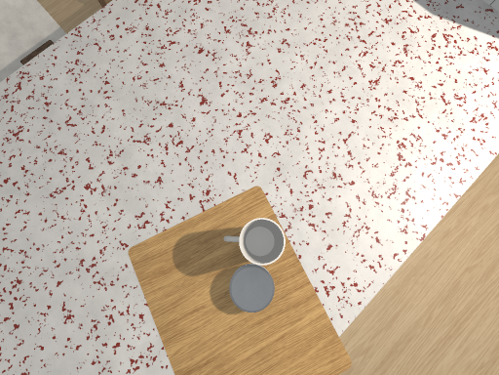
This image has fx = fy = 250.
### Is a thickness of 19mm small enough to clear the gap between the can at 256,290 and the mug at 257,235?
no

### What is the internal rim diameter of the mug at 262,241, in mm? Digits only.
72

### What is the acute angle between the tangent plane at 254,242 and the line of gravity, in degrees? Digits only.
90

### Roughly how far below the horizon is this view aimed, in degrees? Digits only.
78

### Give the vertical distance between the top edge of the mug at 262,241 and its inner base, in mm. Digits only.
99

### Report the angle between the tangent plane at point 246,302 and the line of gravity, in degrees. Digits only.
90

